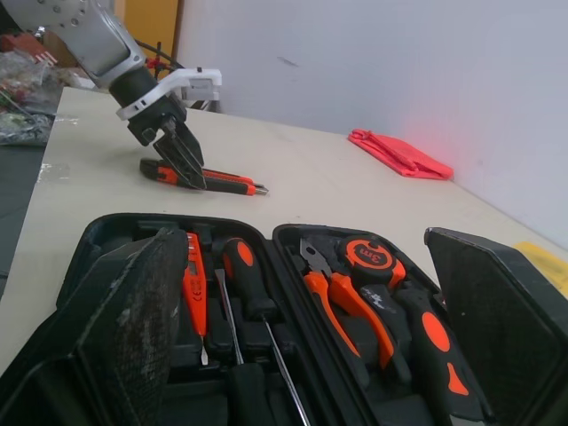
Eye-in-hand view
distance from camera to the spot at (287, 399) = 195 mm
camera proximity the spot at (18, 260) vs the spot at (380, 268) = the spot at (18, 260)
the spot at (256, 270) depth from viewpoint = 271 mm
